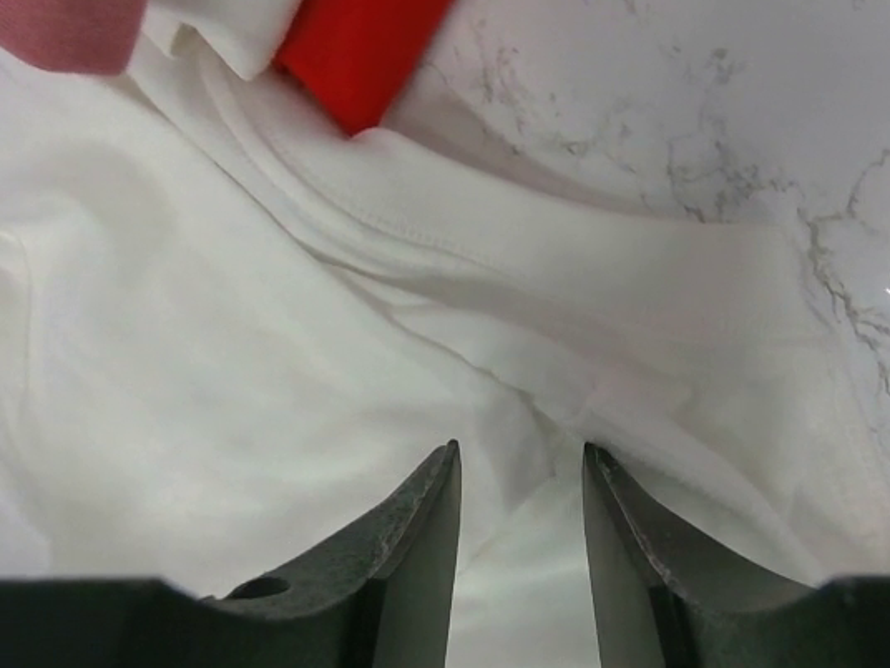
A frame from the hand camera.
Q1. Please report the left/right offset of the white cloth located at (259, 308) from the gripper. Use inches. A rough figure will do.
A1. Left by 3in

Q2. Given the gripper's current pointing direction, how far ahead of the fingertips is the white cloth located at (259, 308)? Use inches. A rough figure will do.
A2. ~2in

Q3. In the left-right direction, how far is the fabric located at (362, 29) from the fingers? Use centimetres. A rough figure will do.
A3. Left by 3cm

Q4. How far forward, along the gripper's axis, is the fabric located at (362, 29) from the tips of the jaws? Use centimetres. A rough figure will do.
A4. ~6cm

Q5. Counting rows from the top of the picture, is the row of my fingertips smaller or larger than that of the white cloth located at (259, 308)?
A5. Larger

